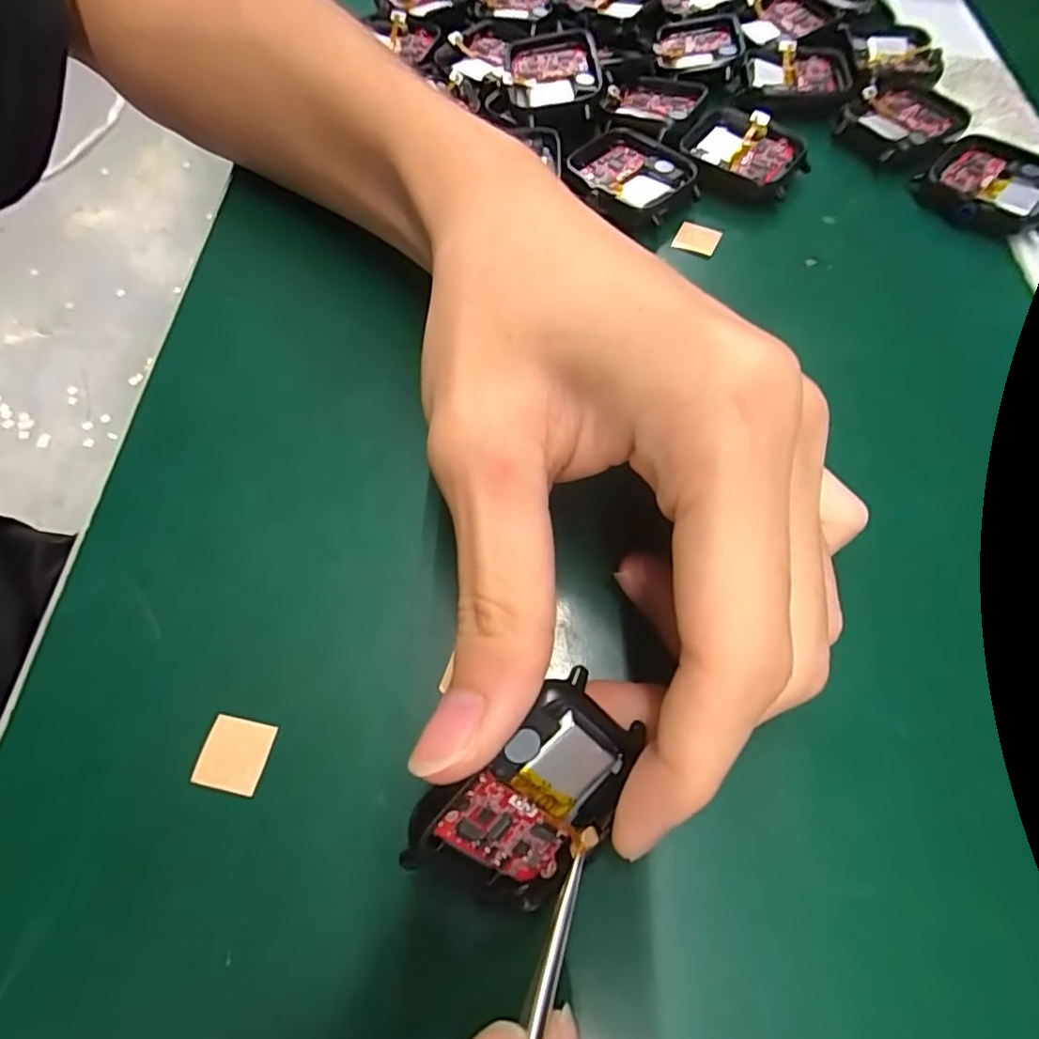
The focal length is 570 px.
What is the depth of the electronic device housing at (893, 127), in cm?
23.1
